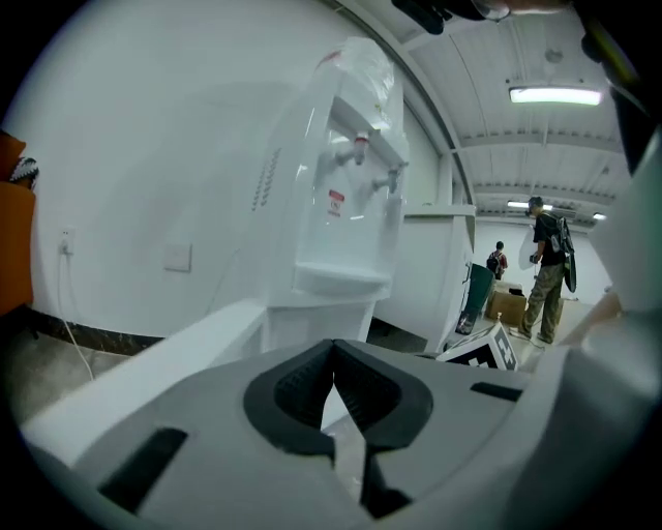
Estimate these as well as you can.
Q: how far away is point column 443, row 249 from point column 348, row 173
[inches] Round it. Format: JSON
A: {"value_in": 23}
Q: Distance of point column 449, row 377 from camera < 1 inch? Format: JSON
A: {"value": false}
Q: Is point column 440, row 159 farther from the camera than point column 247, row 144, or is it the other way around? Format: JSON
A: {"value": "point column 440, row 159"}
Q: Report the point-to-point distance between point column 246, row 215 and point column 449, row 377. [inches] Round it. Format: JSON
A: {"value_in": 23}
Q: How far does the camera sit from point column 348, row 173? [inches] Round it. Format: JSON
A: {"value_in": 10}
